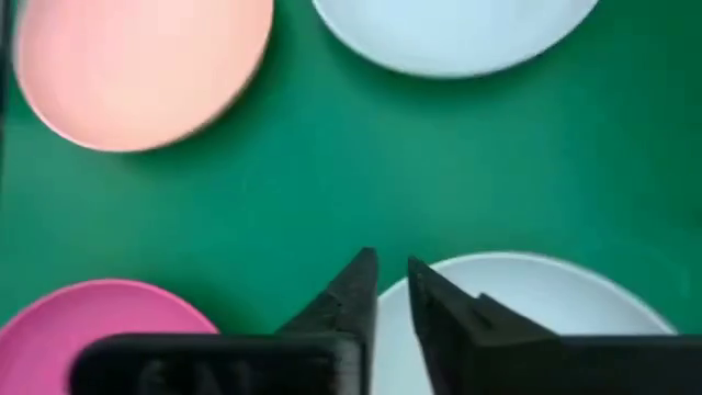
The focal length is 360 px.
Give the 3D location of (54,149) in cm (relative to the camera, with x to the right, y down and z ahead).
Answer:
(-22.1, -3.7, 26.0)

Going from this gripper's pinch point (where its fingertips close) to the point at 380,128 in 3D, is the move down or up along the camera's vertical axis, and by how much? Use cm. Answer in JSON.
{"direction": "up", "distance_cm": 6.3}

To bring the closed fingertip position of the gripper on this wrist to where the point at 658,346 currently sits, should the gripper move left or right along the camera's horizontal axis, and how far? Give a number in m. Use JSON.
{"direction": "right", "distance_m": 0.020}

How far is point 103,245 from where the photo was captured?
0.780ft

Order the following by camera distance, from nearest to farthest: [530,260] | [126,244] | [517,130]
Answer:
[530,260]
[517,130]
[126,244]

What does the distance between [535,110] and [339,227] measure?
5.40 inches

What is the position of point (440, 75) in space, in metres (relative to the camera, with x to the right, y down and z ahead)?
(0.052, -0.074, 0.210)

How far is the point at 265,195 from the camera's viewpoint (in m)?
0.227

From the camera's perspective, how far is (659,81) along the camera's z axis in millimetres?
204

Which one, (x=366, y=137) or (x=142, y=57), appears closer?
(x=366, y=137)

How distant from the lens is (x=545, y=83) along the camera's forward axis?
8.43 inches

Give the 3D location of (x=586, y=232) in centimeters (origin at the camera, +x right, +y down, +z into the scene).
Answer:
(12.8, 1.8, 19.3)

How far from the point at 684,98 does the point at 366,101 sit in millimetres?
182

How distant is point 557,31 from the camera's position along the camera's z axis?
8.17 inches

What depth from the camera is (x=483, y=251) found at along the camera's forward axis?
200 mm

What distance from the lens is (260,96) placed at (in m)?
0.242

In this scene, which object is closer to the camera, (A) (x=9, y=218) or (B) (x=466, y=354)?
(B) (x=466, y=354)

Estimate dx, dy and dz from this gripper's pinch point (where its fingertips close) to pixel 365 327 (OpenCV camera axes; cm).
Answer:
(-0.8, 0.5, -4.5)

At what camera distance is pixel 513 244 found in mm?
198

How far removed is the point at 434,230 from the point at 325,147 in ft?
0.281

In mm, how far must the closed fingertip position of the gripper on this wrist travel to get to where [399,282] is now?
99

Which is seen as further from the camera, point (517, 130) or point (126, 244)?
point (126, 244)

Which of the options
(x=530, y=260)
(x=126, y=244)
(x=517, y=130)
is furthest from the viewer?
(x=126, y=244)

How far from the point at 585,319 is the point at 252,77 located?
23.7 cm

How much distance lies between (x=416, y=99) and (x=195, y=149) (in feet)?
0.496

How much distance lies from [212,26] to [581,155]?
0.845 feet

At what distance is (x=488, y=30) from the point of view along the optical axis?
223mm
